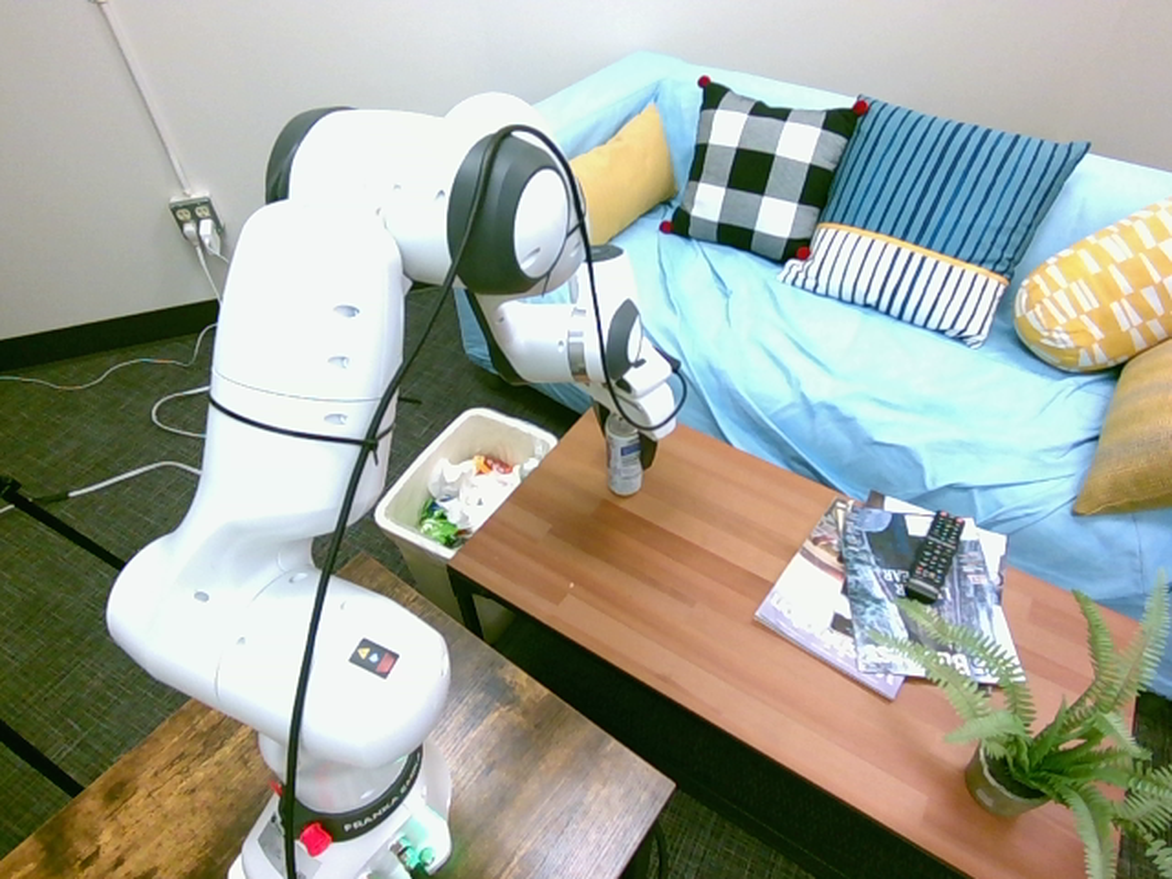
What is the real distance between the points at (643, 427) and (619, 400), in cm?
5.3
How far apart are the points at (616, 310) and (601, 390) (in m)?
0.218
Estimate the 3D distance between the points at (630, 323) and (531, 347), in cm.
11.9
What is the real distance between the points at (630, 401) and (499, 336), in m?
0.248
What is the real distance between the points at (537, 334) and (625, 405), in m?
0.209
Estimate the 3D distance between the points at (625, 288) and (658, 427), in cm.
19.5
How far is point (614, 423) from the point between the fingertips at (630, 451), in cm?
5.0
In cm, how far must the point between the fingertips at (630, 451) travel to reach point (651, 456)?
5.4
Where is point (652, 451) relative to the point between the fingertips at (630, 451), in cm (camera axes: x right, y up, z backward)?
2.9, 0.1, 5.3
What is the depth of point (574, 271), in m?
0.663
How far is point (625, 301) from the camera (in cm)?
87.2
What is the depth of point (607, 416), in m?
1.115
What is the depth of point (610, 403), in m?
1.047
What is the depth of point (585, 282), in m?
0.866
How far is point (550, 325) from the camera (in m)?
0.851
